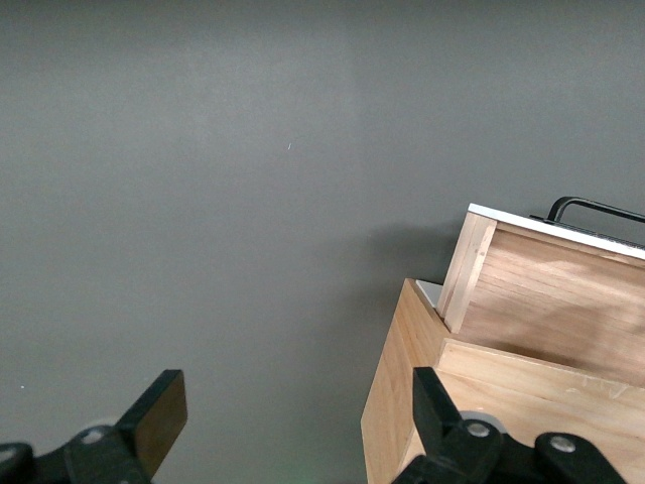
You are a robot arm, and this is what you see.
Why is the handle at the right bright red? The handle at the right isn't red; it's black.
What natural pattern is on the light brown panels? Woodgrain
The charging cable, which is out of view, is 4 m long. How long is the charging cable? 4 m
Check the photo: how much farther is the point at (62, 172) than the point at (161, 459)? Looks like 0.422 metres.
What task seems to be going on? The gripper seems to be approaching a wooden box-like structure, perhaps to open or move part of it.
